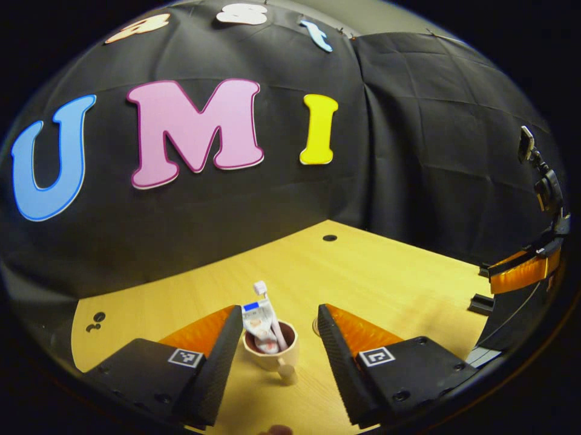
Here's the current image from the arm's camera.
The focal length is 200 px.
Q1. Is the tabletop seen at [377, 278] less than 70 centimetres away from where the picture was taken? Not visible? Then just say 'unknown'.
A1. yep

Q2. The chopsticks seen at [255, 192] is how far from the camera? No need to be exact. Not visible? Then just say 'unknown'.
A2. unknown

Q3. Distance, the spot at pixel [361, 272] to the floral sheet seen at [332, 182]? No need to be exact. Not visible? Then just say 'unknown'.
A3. unknown

